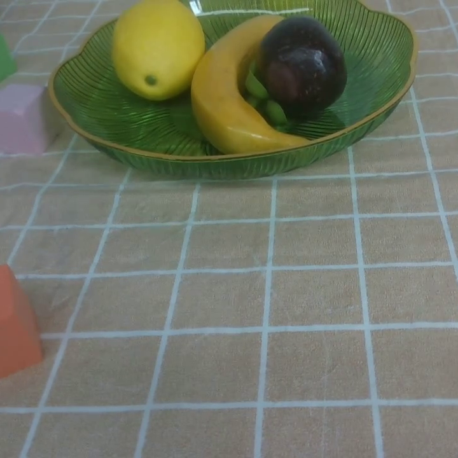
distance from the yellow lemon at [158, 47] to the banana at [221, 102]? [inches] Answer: 2.7 inches.
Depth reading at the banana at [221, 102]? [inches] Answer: 14.0 inches.
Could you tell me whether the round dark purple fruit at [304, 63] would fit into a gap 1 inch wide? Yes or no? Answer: No.
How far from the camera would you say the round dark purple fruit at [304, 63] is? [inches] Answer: 13.8 inches.
